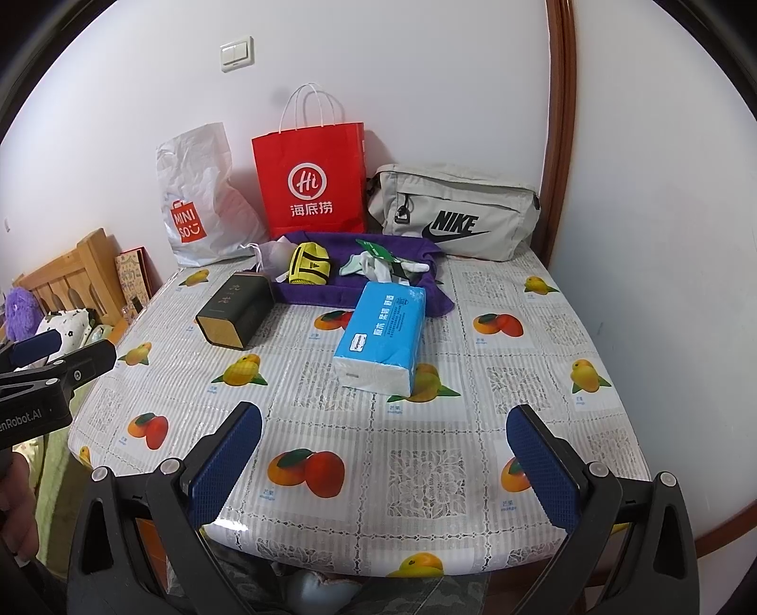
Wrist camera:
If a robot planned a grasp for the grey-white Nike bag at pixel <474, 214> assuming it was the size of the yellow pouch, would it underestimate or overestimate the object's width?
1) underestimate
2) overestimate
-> 1
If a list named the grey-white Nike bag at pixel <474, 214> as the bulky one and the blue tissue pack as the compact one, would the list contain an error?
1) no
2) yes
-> 1
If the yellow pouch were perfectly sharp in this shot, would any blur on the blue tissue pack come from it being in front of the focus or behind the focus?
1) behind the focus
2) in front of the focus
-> 2
